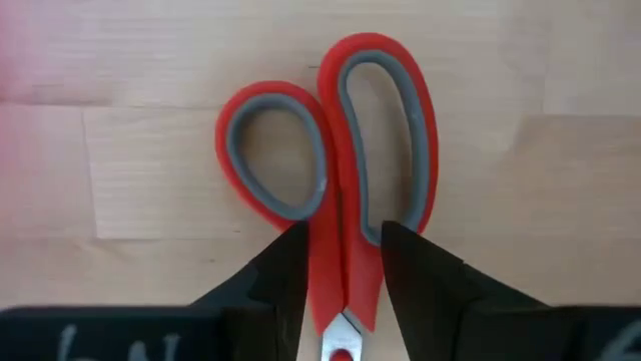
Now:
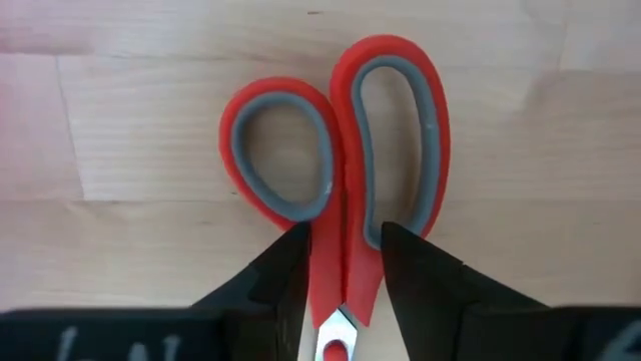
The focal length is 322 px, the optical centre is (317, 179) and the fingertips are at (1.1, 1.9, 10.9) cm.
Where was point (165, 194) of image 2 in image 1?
[173, 231]
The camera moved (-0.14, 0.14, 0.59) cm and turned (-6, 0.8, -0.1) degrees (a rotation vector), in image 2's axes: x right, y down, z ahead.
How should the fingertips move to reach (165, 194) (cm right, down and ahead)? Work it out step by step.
Match in image 1: (173, 231)
Lens distortion: small
Without the rotation = (173, 231) rotated by (6, -0.8, 0.1) degrees = (169, 197)
Shift in x = 169 − 165 = 4 px, too small to triangulate
Depth ≈ 10.2 cm
Right of the camera = (x − centre x) × depth / focal length = (165 − 317) × 10.2 / 322 = -4.8 cm
Down from the camera = (y − centre y) × depth / focal length = (194 − 179) × 10.2 / 322 = 0.5 cm
From the fingertips = (right, down, depth) − fingertips = (-4.8, 0.5, 10.2) − (1.1, 1.9, 10.9) = (-5.9, -1.4, -0.7) cm
Between the fingers? no
